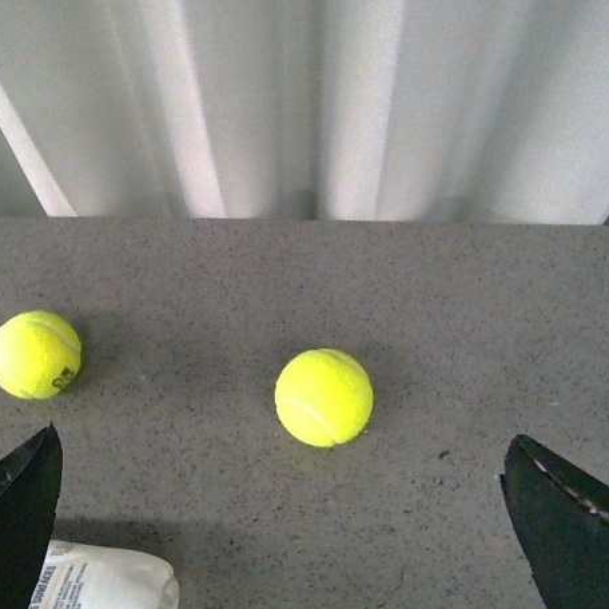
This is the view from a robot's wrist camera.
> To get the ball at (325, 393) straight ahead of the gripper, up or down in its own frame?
Down
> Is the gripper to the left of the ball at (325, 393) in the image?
Yes
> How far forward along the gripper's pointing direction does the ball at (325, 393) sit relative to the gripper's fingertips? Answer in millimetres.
199 millimetres
